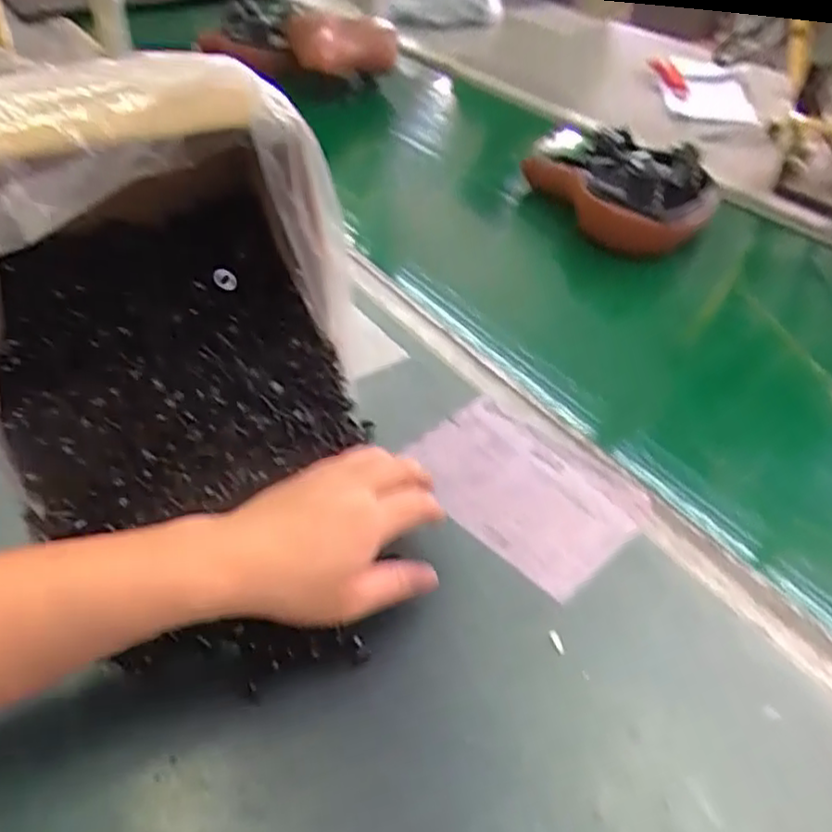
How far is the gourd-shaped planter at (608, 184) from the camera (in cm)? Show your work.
Edges: (520, 164), (716, 210)
Actual span ~ 25.1 cm
Apparent span = sqrt((716 - 520)**2 + (210 - 164)**2) = 201 px
Focal length ~ 710 px
Depth = focal length * actual span / apparent span = 710 * 25.1 / 201 = 88.7 cm
